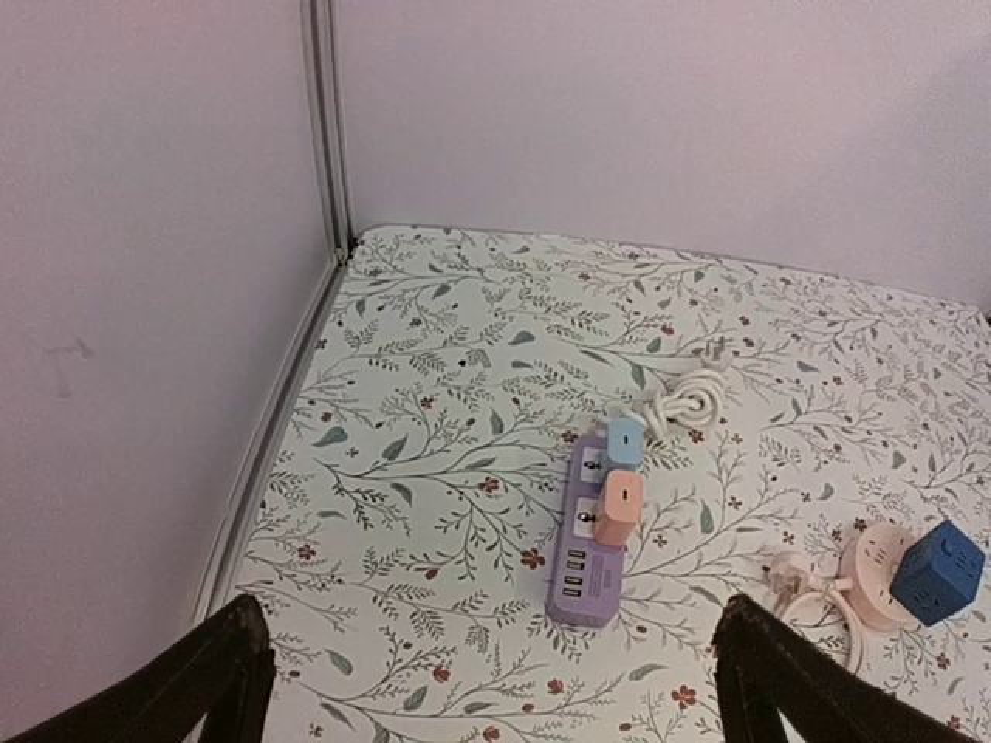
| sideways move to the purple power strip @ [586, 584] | 68 mm right |
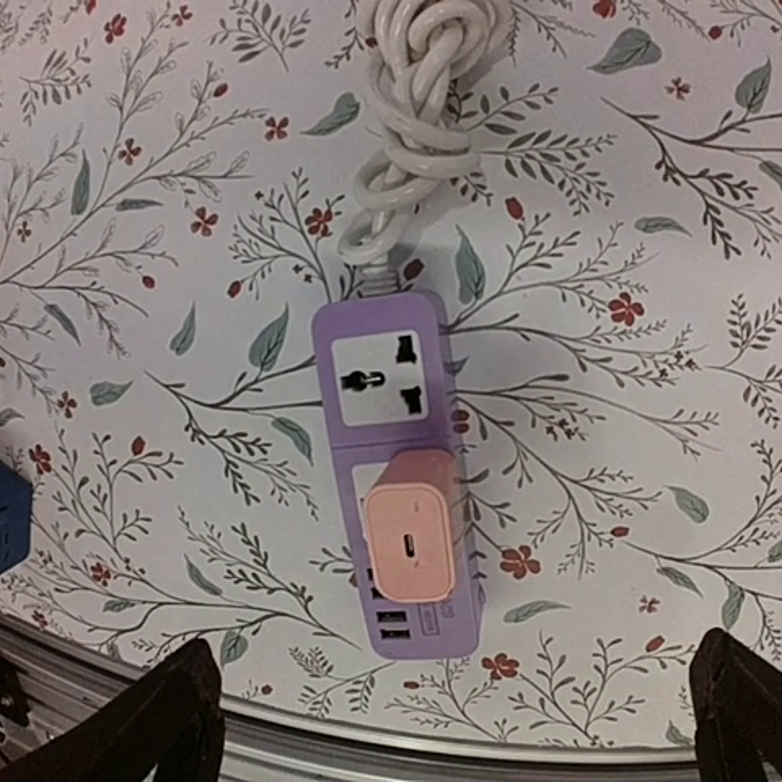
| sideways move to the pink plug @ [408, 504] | 14 mm left |
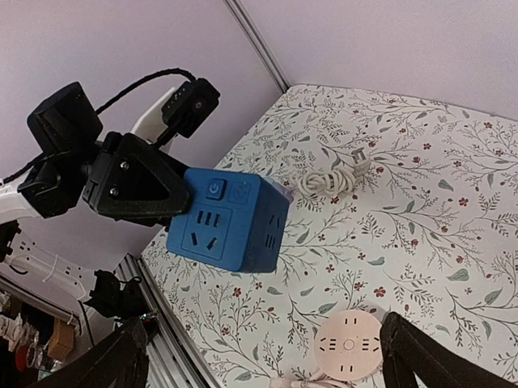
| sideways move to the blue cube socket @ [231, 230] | 18 mm left |
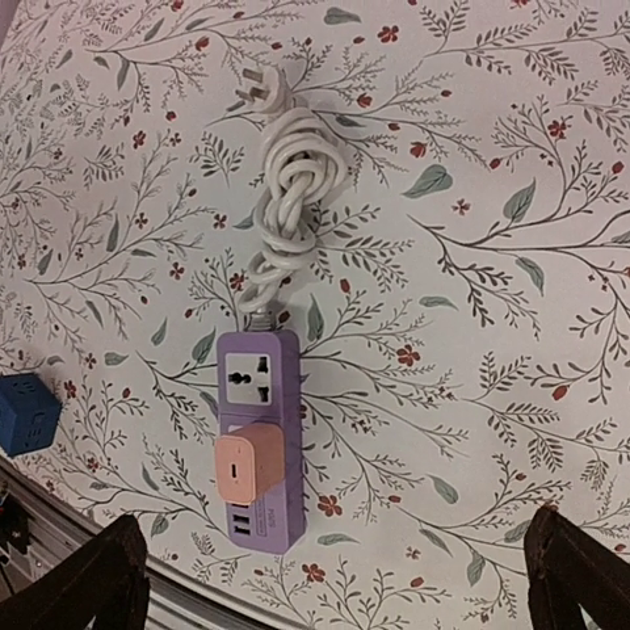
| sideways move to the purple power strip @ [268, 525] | 43 mm left |
